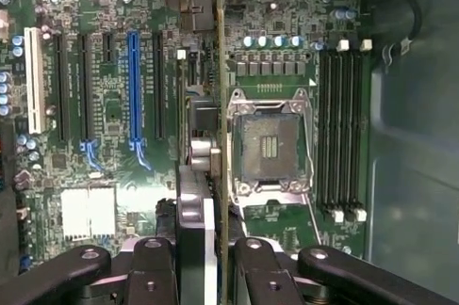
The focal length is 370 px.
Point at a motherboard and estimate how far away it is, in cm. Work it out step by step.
Pixel: (93, 57)
Opposite edges: (1, 114), (368, 105)
Span in the image = sqrt((368 - 1)^2 + (114 - 105)^2) = 367 px
Real span ≈ 31.5 cm
Distance from the camera = focal length * real span / span in the image = 370 * 31.5 / 367 = 31.8 cm
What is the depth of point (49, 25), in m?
0.307
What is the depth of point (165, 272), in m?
0.090
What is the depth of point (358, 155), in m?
0.327
